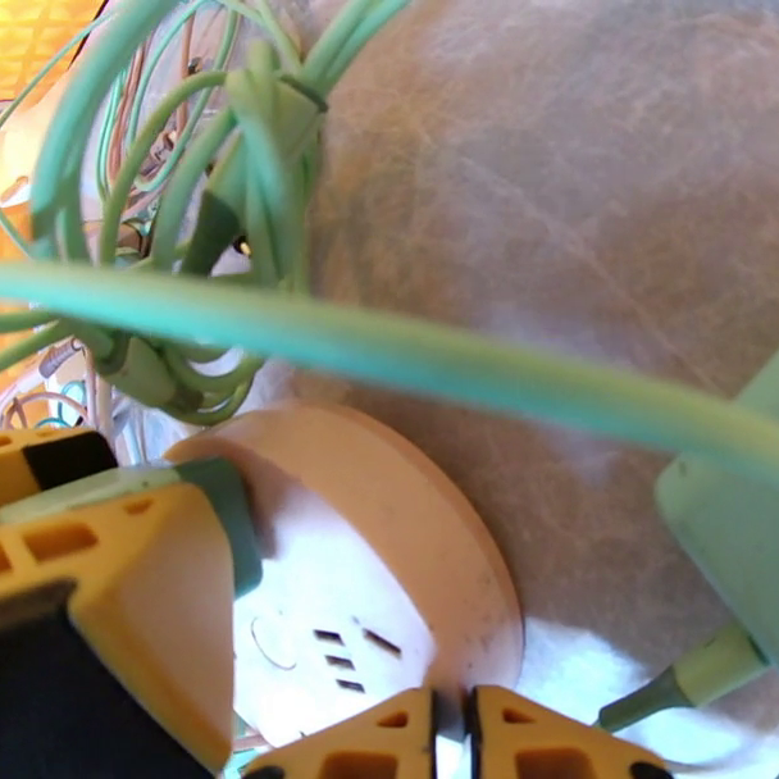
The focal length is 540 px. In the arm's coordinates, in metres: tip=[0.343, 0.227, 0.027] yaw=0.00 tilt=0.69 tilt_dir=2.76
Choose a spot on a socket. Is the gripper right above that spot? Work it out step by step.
Socket: pixel (765, 551)
Where the gripper would land: (493, 663)
Error right in the image ~ 0.044 m
Error up in the image ~ 0.042 m
Image right, in the arm's axes = (cos(yaw), sin(yaw)) = (cos(0.00), sin(0.00)) = (1.000, 0.000)
Image up, in the arm's axes = (-sin(yaw), cos(yaw)) = (0.000, 1.000)
Move = error right * image right + error up * image up = 0.044 * (1.000, 0.000) + 0.042 * (0.000, 1.000) = (0.044, 0.042) m
Goal = tip + move = (0.343, 0.227) + (0.044, 0.042) = (0.387, 0.269) m
Length of the move = sqrt(0.044**2 + 0.042**2) = 0.061 m
Lined up (within 0.02 m)? 0.061 >= 0.02, so no
